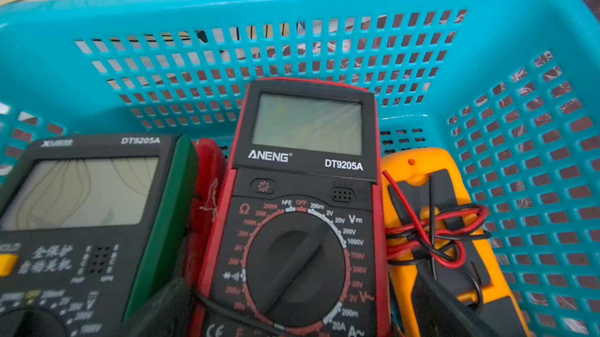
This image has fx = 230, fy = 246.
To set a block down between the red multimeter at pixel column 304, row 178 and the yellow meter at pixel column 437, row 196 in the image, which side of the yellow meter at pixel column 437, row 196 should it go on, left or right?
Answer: Left.
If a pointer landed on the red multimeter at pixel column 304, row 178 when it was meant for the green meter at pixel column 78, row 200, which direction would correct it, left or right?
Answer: Left.
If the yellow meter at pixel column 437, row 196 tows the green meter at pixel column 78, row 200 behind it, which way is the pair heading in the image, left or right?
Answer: Right.
